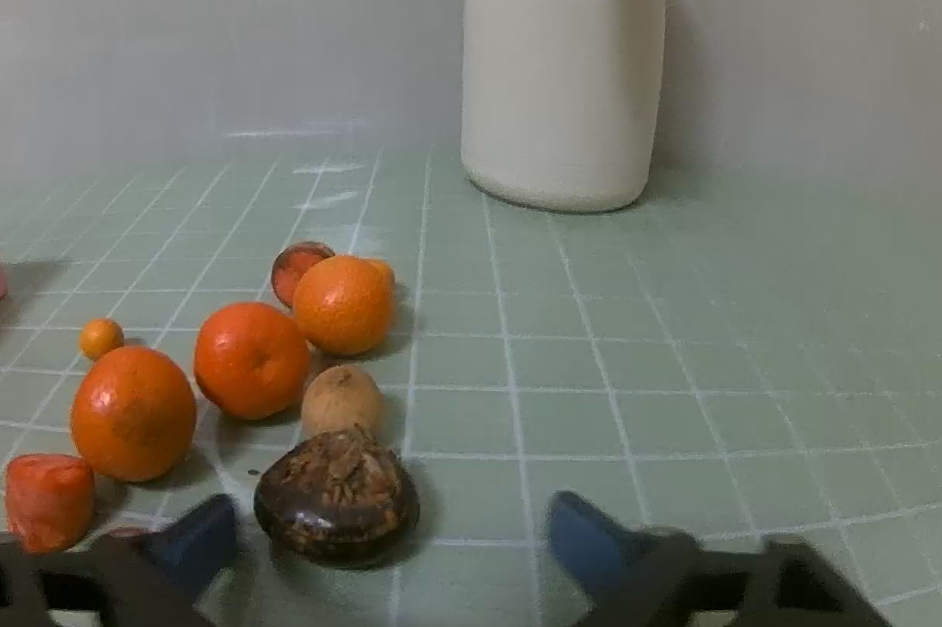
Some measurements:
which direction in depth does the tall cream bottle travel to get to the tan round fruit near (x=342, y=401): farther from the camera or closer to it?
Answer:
closer
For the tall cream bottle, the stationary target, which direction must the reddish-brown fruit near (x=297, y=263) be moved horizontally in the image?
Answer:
right
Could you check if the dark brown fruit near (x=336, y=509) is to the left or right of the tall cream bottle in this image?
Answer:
left
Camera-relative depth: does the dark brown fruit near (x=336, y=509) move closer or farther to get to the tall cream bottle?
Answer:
farther
